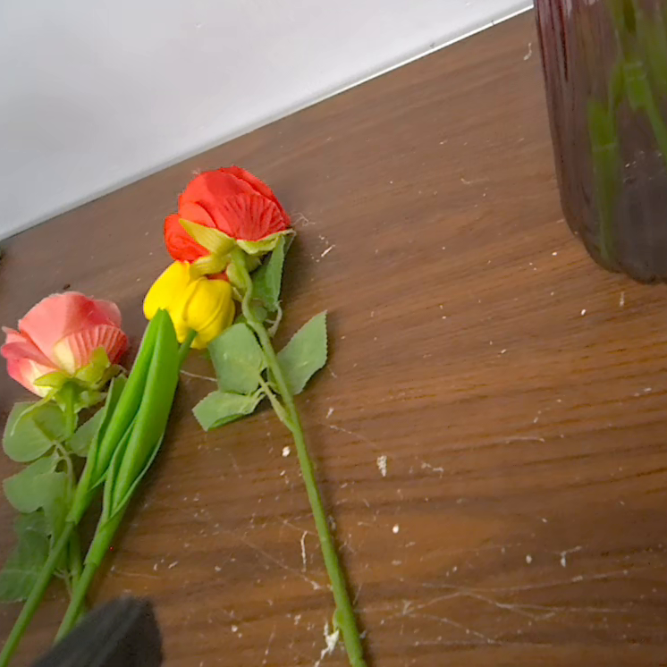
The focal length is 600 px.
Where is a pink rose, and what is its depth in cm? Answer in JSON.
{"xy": [67, 334], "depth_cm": 39.3}
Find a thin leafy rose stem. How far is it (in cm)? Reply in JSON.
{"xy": [275, 383], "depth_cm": 32.8}
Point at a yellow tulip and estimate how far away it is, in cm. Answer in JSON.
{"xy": [198, 300], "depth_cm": 37.1}
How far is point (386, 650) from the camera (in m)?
0.22
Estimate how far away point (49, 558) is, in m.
0.32
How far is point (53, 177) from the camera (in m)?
0.67
